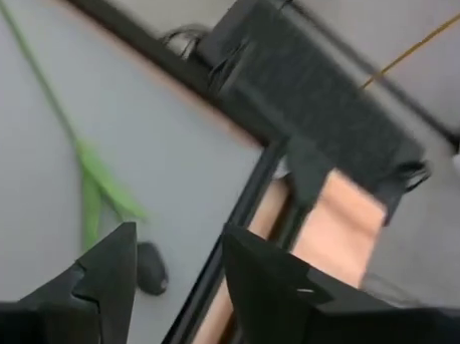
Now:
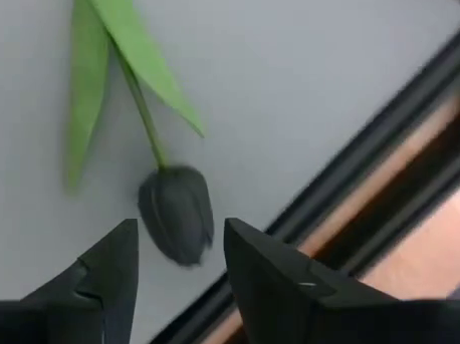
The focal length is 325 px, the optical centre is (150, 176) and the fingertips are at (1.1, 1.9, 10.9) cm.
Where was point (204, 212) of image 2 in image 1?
[160, 262]
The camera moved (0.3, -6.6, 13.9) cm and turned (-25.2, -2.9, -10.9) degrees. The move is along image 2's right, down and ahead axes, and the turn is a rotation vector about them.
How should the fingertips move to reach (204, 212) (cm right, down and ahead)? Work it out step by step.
Same point in image 1: (160, 262)
Lens distortion: small
Without the rotation = (160, 262) rotated by (25.2, 2.9, 10.9) degrees = (174, 119)
Shift in y = 119 - 212 = -93 px
Pixels from centre = 119 - 176 = -57 px
Depth = (focal length * move down - pixels from centre * move ahead) / shift = (325 * (-6.6) - (-57) * 13.9) / (-93) = (-2145 - (-792.3)) / (-93) = -1352.7 / (-93) = 14.5 cm
Right of the camera = (x - centre x) * depth / focal length = (204 - 150) * 14.5 / 325 = 2.4 cm
Down from the camera = (y - centre y) * depth / focal length = (212 - 176) * 14.5 / 325 = 1.6 cm
Offset = (right, down, depth) - fingertips = (2.4, 1.6, 14.5) - (1.1, 1.9, 10.9) = (1.3, -0.3, 3.6) cm
Between the fingers? no
